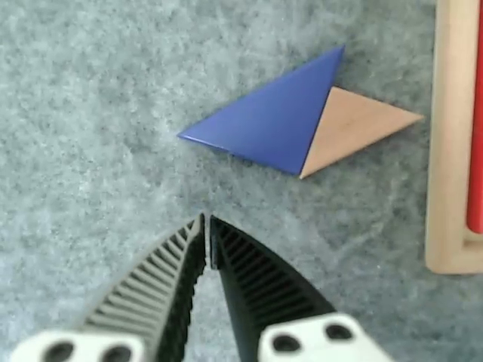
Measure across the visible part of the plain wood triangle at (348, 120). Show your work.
True size: about 2.2 cm
Opposite edges: (332, 87), (362, 148)
Size in pixels = sqrt((362 - 332)^2 + (148 - 87)^2) = 68 px
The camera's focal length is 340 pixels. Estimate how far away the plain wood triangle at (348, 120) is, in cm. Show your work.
Distance = focal length * true size / size in pixels = 340 * 2.2 / 68 = 11.0 cm
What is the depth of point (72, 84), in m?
0.120
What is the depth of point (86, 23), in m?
0.116
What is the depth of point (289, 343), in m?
0.072
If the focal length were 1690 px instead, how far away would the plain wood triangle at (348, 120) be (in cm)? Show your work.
Distance = focal length * true size / size in pixels = 1690 * 2.2 / 68 = 54.7 cm
